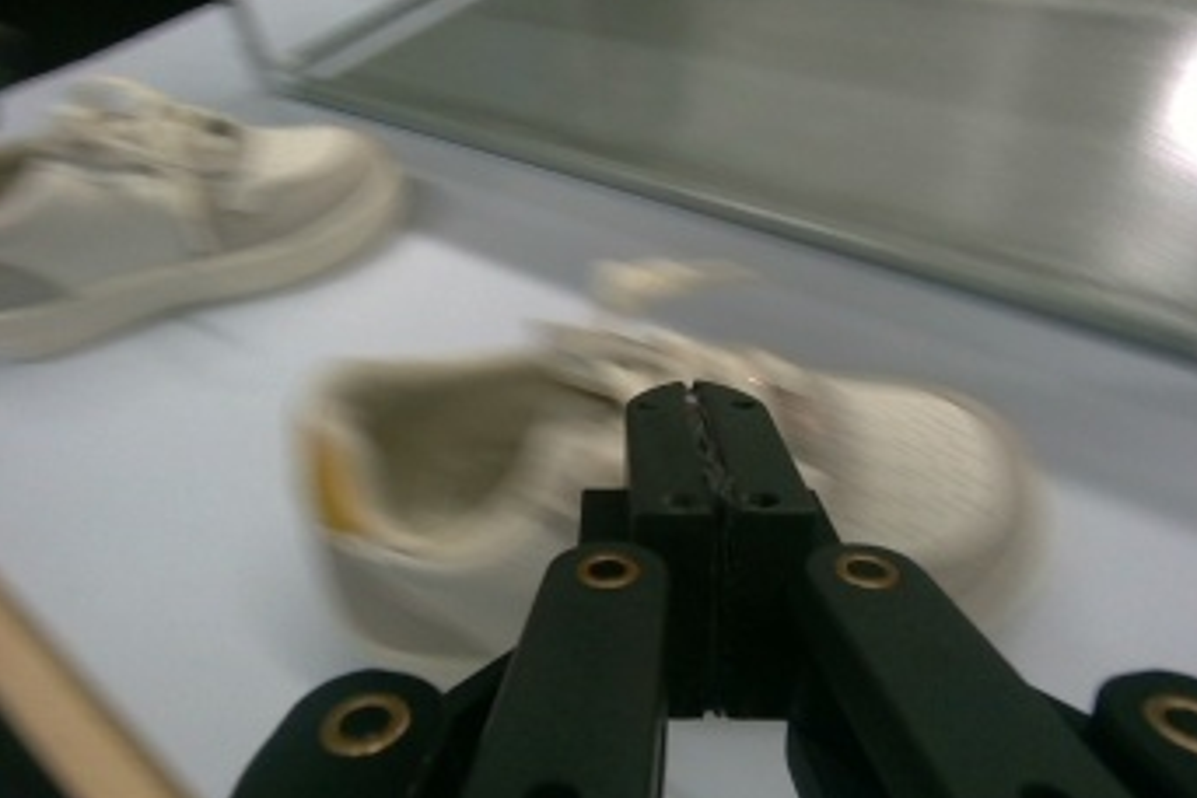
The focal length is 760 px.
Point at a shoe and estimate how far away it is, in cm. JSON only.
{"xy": [159, 208], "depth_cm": 25.5}
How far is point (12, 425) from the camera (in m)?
0.258
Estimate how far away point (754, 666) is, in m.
0.078
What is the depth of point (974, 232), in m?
0.271
